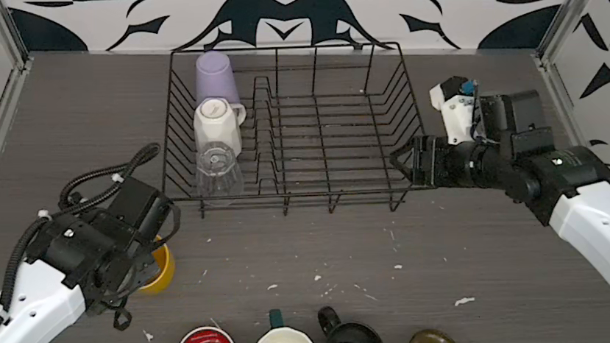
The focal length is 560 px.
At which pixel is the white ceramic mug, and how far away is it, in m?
(214, 118), 0.951 m
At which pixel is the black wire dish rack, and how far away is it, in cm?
(324, 126), 108.0 cm
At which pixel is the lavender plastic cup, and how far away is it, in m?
(215, 71), 0.996 m
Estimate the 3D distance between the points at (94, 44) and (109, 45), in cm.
3.4
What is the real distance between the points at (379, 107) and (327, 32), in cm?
22.8
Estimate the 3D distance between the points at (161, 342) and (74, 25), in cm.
70.3
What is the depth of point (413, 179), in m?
0.735
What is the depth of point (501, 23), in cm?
121.7
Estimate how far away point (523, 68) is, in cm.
123.8
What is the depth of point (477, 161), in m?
0.678
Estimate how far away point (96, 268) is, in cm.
52.6
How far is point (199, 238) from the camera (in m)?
0.959
